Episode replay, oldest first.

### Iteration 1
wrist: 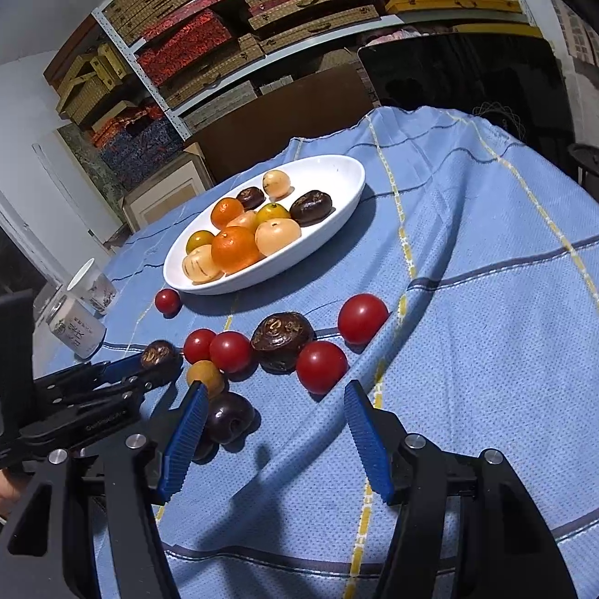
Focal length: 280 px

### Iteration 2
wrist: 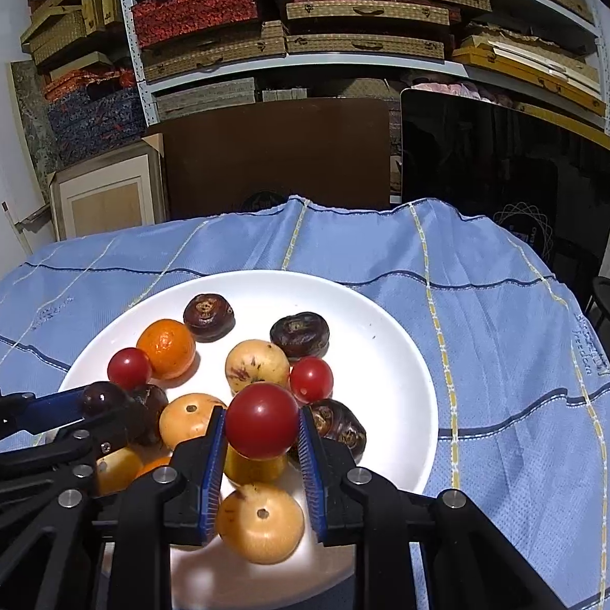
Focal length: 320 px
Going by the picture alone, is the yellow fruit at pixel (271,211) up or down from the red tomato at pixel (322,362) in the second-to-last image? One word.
up
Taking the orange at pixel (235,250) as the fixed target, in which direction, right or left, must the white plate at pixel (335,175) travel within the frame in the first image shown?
left
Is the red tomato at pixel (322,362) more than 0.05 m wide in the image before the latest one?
no
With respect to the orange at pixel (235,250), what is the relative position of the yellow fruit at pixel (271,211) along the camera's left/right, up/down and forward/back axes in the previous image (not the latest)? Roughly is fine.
right by 0.03 m / up by 0.04 m / forward by 0.01 m
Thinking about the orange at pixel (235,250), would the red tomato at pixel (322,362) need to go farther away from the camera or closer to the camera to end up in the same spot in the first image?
farther
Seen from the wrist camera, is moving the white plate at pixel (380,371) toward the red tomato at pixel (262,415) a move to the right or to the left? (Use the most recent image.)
left
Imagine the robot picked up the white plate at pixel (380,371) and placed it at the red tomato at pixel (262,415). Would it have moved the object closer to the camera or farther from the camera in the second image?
closer
